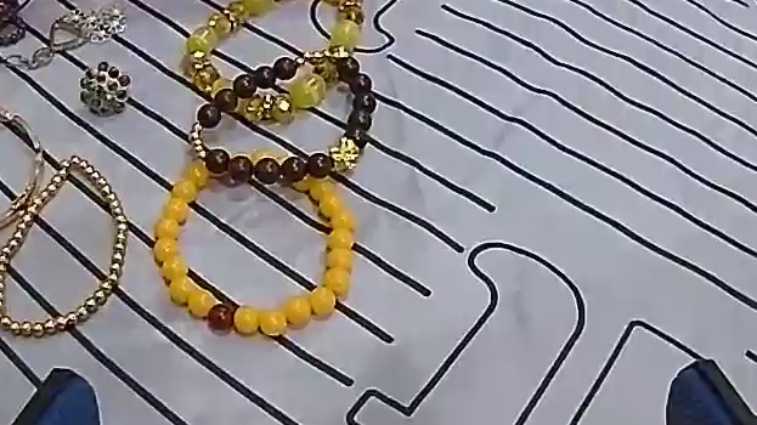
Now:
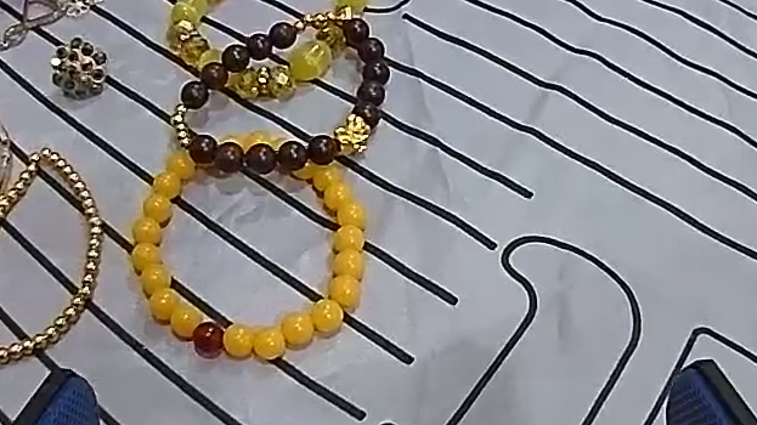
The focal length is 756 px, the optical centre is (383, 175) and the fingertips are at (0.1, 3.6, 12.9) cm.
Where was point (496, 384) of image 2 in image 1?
[462, 361]
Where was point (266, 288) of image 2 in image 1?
[270, 279]
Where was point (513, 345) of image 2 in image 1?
[477, 330]
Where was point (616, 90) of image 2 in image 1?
[570, 124]
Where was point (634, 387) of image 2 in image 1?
[579, 367]
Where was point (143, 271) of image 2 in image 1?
[164, 262]
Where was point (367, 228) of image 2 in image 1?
[355, 232]
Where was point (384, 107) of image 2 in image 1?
[370, 132]
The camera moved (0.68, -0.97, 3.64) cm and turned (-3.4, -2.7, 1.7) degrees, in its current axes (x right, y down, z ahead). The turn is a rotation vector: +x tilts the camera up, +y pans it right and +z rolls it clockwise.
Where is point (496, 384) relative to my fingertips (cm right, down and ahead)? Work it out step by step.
Same point in image 1: (462, 361)
Lens distortion: small
Corrected for the turn = (462, 361) rotated by (3.4, 2.7, -1.7) degrees = (502, 312)
Shift in y = 312 - 384 = -72 px
Pixels from centre = 312 - 175 = 137 px
Depth = (focal length * move down - pixels from centre * move ahead) / shift = (756 * (-0.97) - 137 * 3.64) / (-72) = (-733.32 - 498.68) / (-72) = -1232 / (-72) = 17.1 cm
Right of the camera: about 2.6 cm
Down from the camera: about 4.9 cm
From the fingertips = (right, down, depth) - fingertips = (2.6, 4.9, 17.1) - (0.1, 3.6, 12.9) = (2.5, 1.3, 4.2) cm
Between the fingers? no
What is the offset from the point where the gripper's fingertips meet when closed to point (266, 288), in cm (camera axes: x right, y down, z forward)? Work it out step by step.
Same point in image 1: (270, 279)
Lens distortion: small
Corrected for the turn = (270, 279) rotated by (3.4, 2.7, -1.7) degrees = (309, 236)
Shift in y = 236 - 288 = -52 px
Pixels from centre = 236 - 175 = 61 px
Depth = (focal length * move down - pixels from centre * move ahead) / shift = (756 * (-0.97) - 61 * 3.64) / (-52) = (-733.32 - 222.04) / (-52) = -955.36 / (-52) = 18.4 cm
Right of the camera = (x - centre x) * depth / focal length = (266 - 383) * 18.4 / 756 = -2.8 cm
Down from the camera = (y - centre y) * depth / focal length = (288 - 175) * 18.4 / 756 = 2.8 cm
From the fingertips = (right, down, depth) - fingertips = (-2.8, 2.8, 18.4) - (0.1, 3.6, 12.9) = (-2.9, -0.8, 5.5) cm
Between the fingers? no
